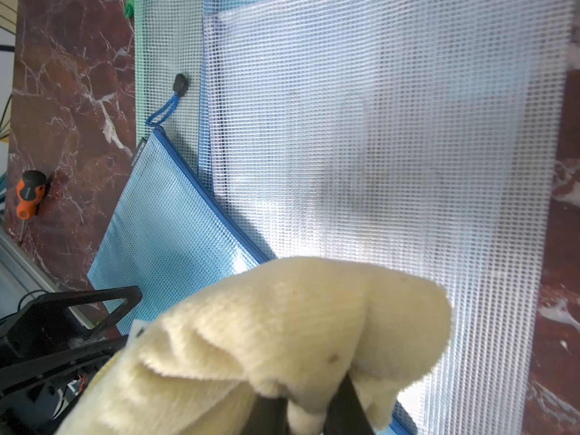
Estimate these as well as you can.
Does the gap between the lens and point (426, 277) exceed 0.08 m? yes
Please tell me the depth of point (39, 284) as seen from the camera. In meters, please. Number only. 0.409
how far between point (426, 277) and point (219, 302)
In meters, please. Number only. 0.147
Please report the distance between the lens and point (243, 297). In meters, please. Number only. 0.074
